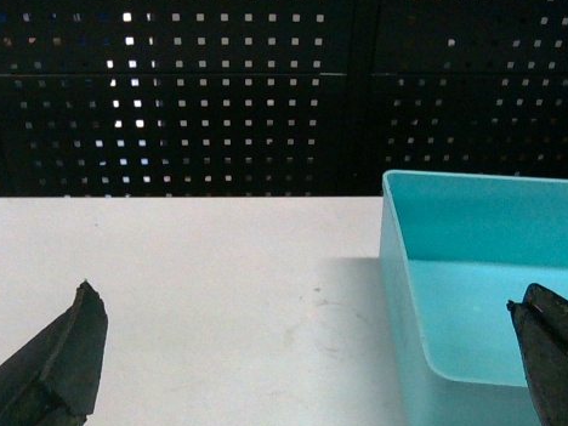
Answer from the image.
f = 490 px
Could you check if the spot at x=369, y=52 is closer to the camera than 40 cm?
nope
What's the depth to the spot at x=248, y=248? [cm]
Its depth is about 51.9 cm.
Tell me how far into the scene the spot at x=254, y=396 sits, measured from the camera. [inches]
It's 14.4 in away.
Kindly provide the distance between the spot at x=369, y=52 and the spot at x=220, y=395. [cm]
That's roughly 59.7 cm.
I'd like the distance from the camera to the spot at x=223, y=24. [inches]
29.0 in.
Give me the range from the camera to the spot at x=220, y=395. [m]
0.367 m or so.
